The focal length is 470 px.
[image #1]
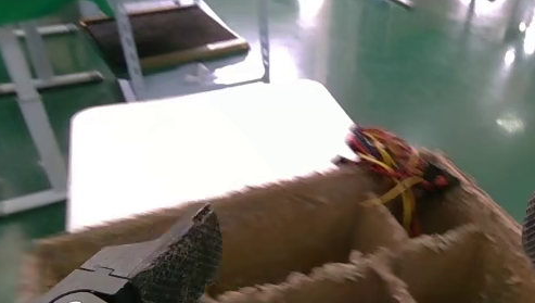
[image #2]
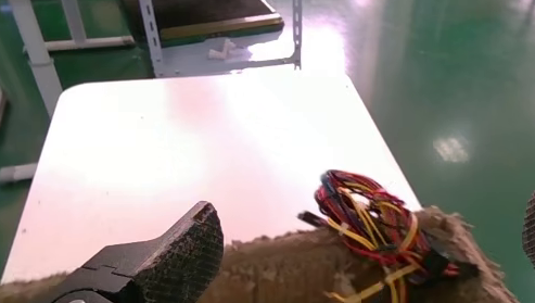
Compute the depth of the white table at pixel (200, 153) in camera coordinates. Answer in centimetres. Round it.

82 cm.

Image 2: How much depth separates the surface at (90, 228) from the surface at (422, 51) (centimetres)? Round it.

186 cm.

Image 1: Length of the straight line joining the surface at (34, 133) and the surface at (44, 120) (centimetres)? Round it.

5 cm.

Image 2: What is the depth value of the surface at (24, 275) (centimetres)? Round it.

65 cm.

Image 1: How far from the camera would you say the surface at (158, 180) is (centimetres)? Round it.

92 cm.

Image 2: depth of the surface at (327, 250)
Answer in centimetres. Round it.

30 cm.

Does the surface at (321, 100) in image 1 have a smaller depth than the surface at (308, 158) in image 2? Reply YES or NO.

NO.

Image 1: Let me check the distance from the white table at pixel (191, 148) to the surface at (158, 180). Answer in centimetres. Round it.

11 cm.

